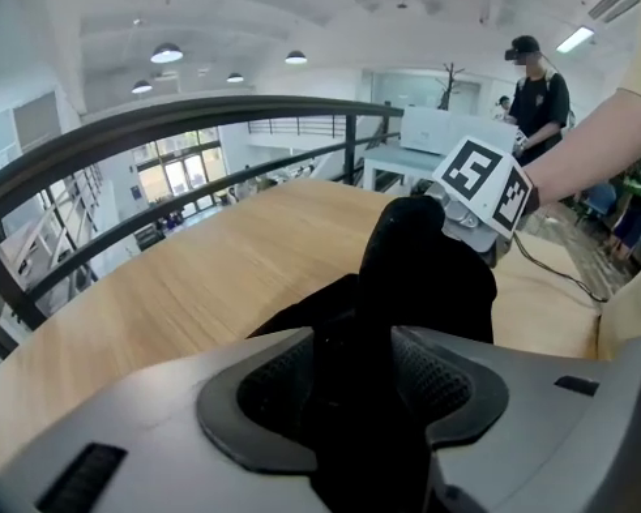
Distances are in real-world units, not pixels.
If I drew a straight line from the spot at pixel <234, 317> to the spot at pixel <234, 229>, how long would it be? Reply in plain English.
Straight line: 216 millimeters.
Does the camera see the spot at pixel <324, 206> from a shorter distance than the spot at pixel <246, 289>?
no
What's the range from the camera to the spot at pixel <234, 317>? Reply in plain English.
I'd say 239 millimeters.
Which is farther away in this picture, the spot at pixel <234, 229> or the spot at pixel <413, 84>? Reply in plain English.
The spot at pixel <413, 84>, by depth.
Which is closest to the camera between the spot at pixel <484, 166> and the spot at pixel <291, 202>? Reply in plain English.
That's the spot at pixel <484, 166>.
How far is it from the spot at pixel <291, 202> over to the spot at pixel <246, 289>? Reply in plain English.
About 271 millimeters apart.
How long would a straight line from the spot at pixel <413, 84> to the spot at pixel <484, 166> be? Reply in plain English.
~6562 millimeters
